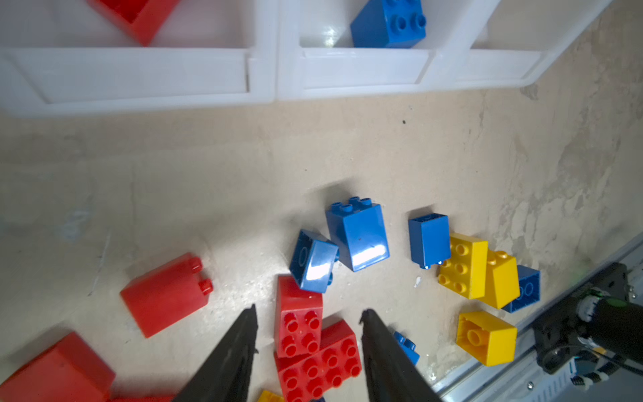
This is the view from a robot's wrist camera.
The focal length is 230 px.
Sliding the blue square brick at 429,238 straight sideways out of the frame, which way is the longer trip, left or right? left
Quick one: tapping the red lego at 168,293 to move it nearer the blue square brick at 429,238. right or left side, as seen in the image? left
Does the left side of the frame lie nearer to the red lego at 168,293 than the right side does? yes
